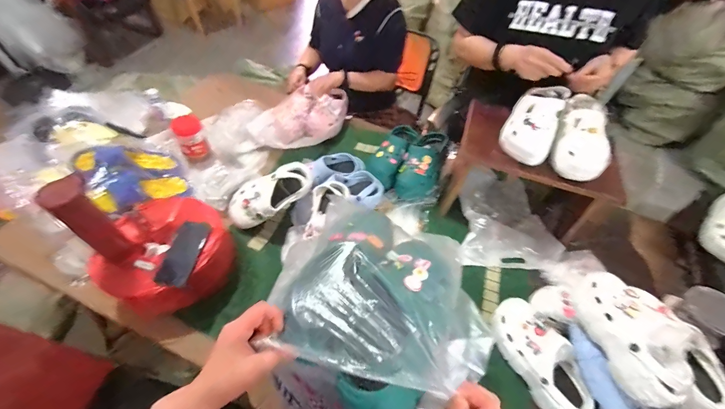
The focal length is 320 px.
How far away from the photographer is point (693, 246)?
958mm

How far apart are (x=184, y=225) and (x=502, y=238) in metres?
0.886

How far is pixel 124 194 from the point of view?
0.836m

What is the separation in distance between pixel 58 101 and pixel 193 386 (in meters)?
1.178

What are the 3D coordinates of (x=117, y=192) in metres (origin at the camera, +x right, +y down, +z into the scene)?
(-0.637, -0.032, 0.824)

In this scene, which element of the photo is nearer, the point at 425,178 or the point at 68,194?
the point at 68,194

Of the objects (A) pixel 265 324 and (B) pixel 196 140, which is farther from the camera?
(B) pixel 196 140

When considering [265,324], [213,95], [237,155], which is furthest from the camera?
[213,95]

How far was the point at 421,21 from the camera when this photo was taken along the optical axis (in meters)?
2.381

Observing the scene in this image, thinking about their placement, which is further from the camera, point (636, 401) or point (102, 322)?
point (102, 322)

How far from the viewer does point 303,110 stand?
3.785 feet

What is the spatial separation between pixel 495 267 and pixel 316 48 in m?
1.201

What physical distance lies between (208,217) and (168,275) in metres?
0.185

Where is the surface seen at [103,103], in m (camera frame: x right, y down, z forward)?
(-0.912, -0.355, 1.114)

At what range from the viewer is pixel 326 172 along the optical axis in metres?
1.016

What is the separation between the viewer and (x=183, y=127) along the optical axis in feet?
3.296

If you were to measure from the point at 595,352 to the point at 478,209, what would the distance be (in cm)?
44.9

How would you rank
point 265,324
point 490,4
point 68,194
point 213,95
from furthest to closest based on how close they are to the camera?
1. point 213,95
2. point 490,4
3. point 68,194
4. point 265,324

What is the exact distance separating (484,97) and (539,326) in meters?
0.700

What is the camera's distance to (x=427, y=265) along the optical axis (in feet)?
1.536

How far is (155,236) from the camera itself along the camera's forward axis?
797 mm

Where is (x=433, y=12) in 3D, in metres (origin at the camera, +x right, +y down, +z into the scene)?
(0.537, -1.441, 2.383)

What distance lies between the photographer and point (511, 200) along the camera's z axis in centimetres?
106.9
